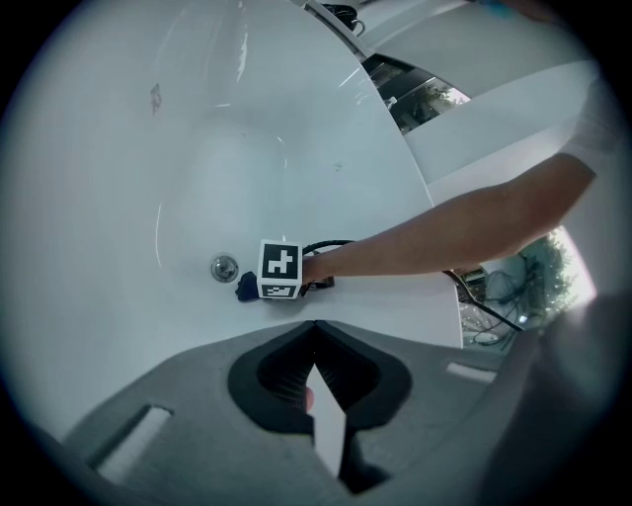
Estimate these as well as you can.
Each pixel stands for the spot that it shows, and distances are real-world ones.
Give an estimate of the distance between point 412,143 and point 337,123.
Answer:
30.2 centimetres
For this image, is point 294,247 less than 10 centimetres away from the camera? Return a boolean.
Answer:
false
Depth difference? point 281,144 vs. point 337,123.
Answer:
11.4 centimetres
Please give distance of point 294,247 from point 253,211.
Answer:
29.3 centimetres
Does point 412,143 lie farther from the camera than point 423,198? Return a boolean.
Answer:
true
